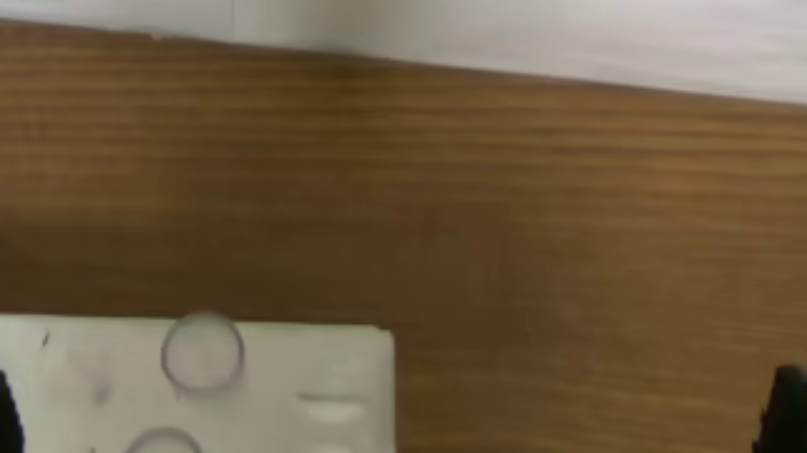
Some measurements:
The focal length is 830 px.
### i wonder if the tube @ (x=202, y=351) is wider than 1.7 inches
Nope

